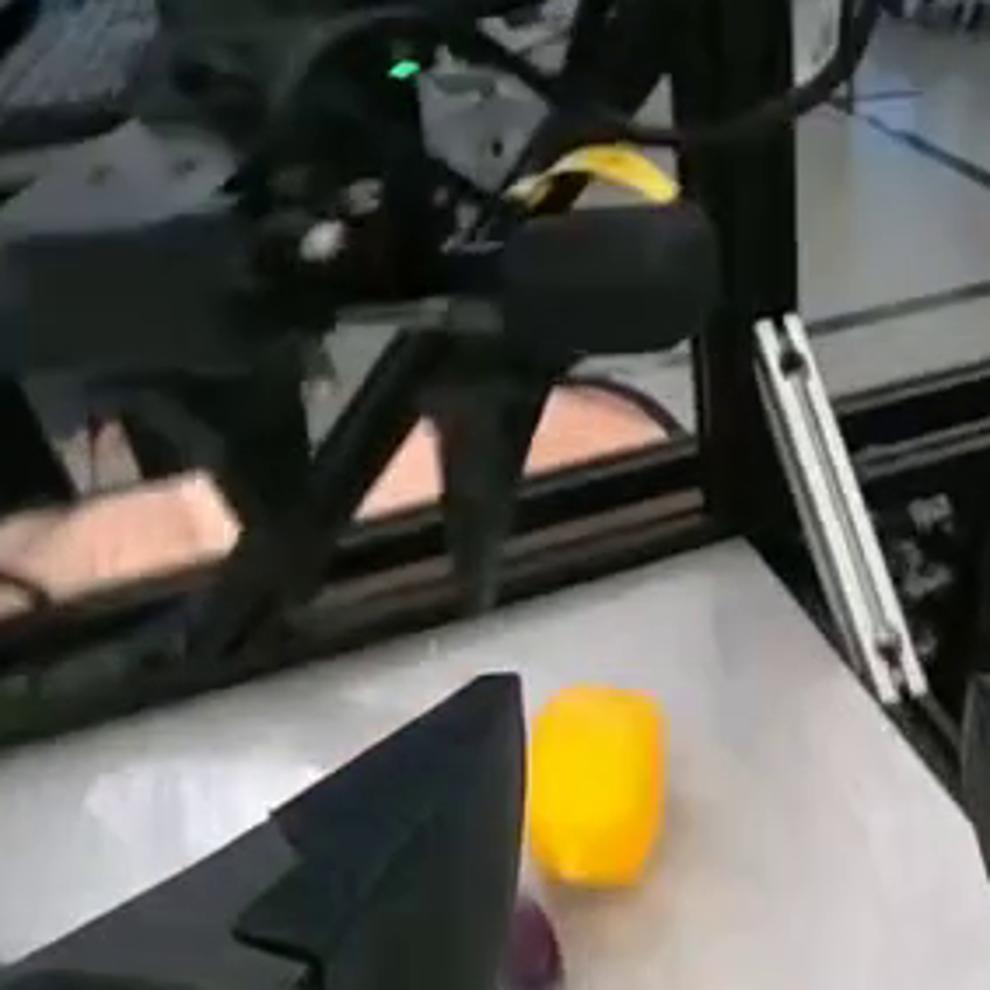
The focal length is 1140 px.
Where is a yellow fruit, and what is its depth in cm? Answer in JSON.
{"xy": [599, 725], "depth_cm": 34.3}
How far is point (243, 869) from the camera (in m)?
0.068
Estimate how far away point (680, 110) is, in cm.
38.1
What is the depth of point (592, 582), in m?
0.473
